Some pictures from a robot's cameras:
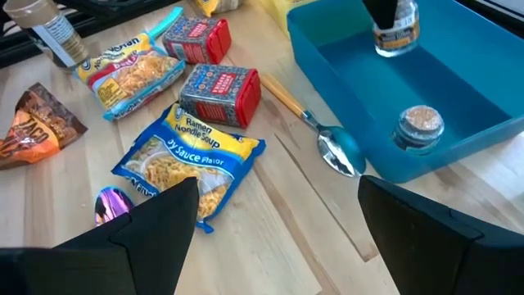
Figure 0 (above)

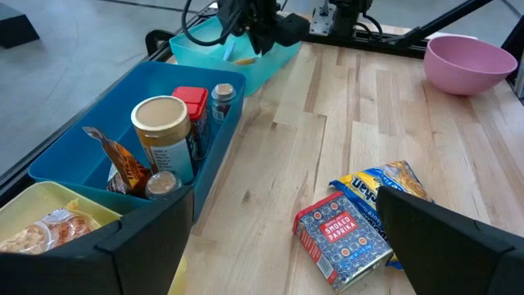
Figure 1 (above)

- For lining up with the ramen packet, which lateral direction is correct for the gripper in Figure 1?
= right
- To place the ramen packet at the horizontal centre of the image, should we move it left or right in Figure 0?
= right
